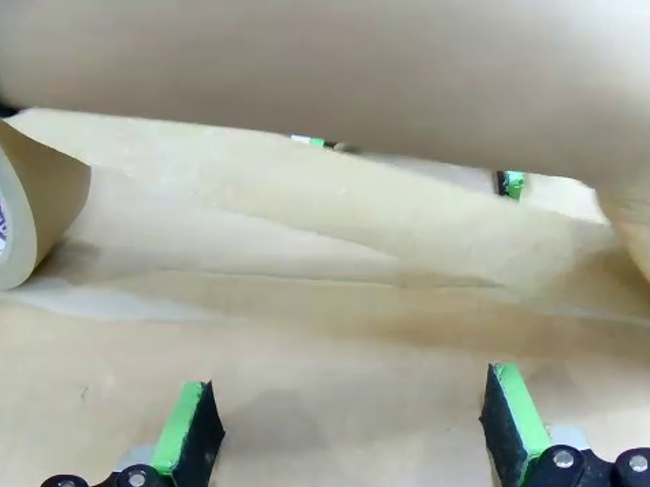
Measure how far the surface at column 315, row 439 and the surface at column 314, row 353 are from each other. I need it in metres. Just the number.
0.034

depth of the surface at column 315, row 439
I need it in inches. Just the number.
5.7

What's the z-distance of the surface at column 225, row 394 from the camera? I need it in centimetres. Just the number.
15.0

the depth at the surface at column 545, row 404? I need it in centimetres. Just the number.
14.3

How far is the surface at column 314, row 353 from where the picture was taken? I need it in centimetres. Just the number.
17.1

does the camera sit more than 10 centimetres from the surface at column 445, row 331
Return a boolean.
true

